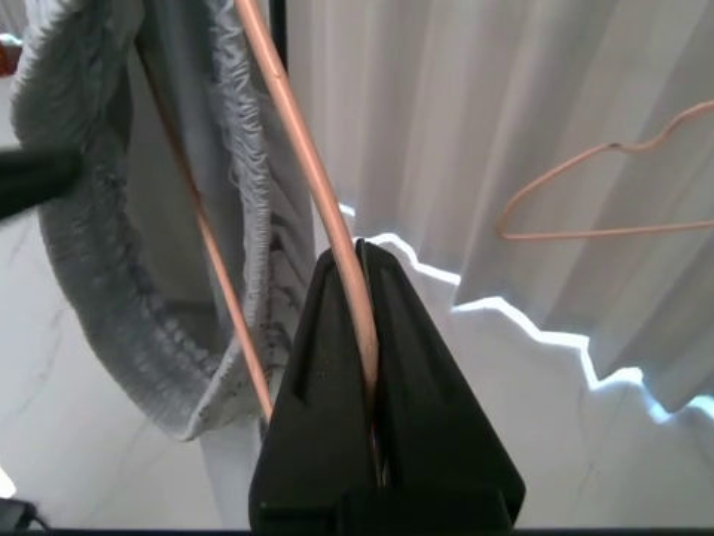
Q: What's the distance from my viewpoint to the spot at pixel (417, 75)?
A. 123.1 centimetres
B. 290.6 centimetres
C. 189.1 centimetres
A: A.
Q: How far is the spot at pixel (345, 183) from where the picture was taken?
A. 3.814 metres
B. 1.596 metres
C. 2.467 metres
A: B.
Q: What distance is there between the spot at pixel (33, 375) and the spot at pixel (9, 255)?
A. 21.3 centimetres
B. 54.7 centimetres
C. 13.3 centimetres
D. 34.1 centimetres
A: B.
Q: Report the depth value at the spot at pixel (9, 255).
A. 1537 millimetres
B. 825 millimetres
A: A.
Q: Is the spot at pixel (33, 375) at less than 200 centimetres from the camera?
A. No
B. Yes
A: B.
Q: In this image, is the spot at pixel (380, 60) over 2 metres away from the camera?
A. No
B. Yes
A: A.
